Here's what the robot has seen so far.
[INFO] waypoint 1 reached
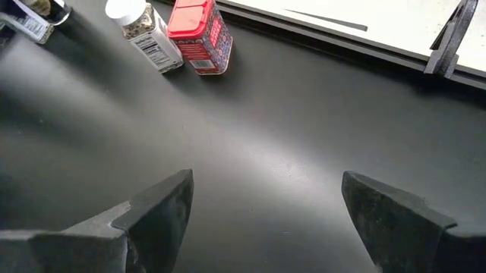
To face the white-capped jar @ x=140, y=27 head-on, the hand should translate 6 inches left and 3 inches up.
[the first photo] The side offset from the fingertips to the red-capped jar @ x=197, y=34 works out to 3 inches left.
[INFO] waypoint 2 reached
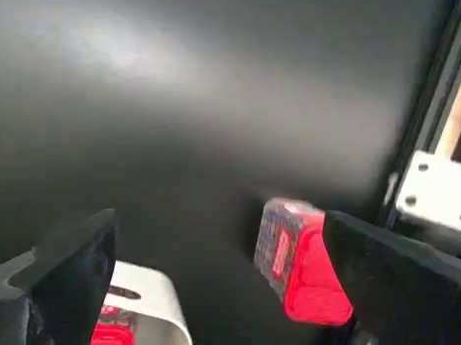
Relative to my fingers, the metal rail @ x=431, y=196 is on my right.
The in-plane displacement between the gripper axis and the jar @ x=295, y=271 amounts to 2 inches right and 3 inches down.
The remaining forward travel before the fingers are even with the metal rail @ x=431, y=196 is 6 inches.
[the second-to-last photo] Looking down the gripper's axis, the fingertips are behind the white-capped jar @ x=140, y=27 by 9 inches.
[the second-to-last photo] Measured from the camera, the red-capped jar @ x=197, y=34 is 11 inches away.
